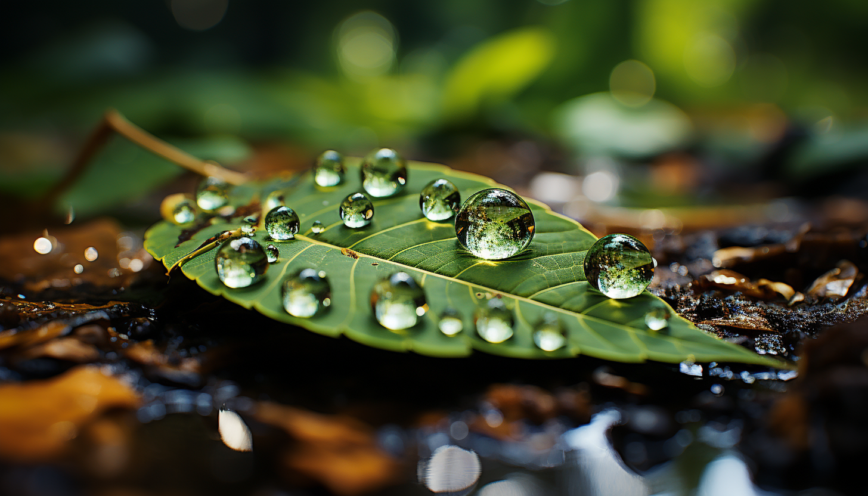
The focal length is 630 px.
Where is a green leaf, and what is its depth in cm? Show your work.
Pixel: (445, 276)
Opposite edges: (158, 224), (778, 363)
Apparent span = sqrt((778 - 158)^2 + (363 - 224)^2) = 635 px
True span ≈ 4.8 cm
Distance from the camera = focal length * true span / apparent span = 630 * 4.8 / 635 = 4.8 cm
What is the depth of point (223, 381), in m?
0.042
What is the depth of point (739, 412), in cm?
3.9
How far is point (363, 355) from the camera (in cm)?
4.5
